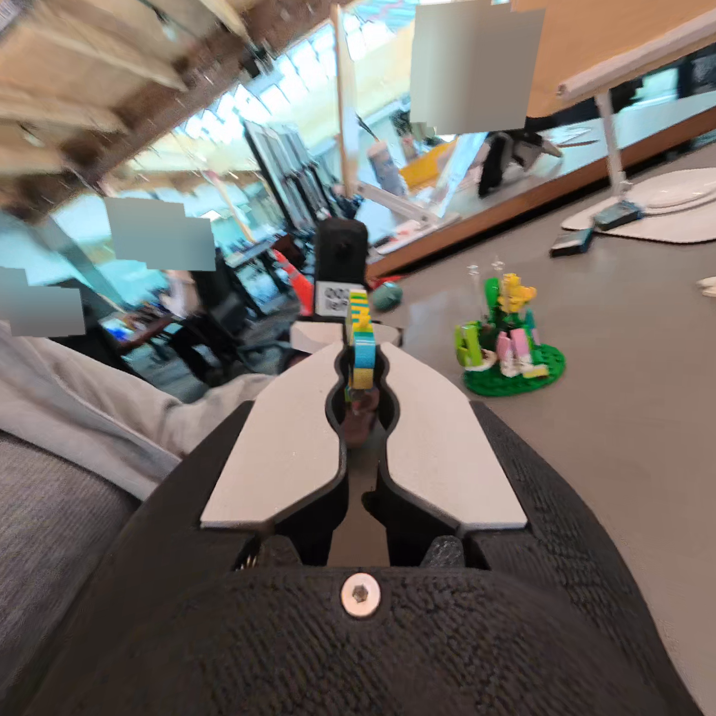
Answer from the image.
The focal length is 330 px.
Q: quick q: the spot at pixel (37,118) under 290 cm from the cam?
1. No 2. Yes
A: 1
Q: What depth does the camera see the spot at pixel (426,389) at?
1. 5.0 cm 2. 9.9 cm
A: 2
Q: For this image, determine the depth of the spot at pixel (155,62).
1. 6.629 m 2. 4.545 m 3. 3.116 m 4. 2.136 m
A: 2
